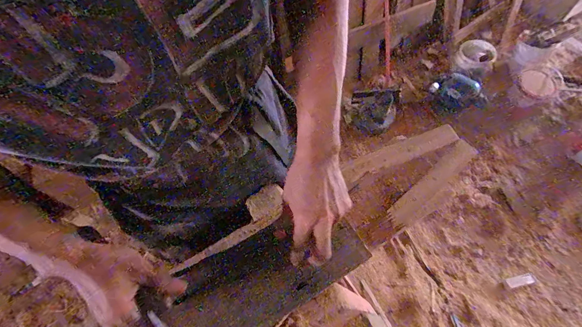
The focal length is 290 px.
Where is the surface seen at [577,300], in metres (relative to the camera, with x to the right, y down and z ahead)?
(1.085, 0.522, 1.093)

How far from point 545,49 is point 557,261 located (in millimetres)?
1186

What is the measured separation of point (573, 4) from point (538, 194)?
4.268 ft

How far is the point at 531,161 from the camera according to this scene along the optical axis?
1.45m

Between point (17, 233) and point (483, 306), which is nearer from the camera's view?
point (17, 233)

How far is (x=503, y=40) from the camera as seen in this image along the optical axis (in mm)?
1671

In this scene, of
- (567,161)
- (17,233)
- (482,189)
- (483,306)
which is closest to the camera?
(17,233)

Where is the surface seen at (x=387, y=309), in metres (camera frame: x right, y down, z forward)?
(0.366, 0.554, 1.092)

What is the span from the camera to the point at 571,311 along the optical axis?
1.07 meters

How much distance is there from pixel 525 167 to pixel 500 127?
25.6 cm

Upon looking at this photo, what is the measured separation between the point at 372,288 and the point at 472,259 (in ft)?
1.44

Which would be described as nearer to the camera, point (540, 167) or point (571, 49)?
point (540, 167)

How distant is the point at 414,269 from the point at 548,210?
70.4 centimetres

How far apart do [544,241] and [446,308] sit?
55.8 cm

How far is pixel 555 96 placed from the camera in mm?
1549

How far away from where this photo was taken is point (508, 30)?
165.3 centimetres

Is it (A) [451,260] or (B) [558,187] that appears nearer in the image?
(A) [451,260]

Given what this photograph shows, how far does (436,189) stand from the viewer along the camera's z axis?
131.8 cm

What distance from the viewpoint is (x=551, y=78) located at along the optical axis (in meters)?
1.54

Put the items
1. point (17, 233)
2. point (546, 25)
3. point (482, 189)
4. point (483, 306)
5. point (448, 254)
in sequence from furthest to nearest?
point (546, 25) → point (482, 189) → point (448, 254) → point (483, 306) → point (17, 233)

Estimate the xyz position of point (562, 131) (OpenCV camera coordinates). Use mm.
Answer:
(1395, -162, 1479)

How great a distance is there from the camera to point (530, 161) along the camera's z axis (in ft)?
4.78

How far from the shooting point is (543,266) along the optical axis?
46.08 inches
